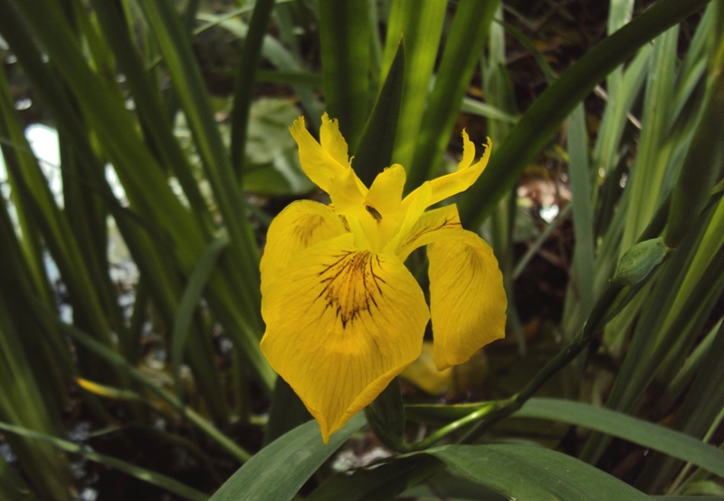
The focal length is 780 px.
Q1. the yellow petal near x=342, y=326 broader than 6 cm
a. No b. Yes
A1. a. No

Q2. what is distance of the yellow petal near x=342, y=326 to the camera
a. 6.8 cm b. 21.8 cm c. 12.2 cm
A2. b. 21.8 cm

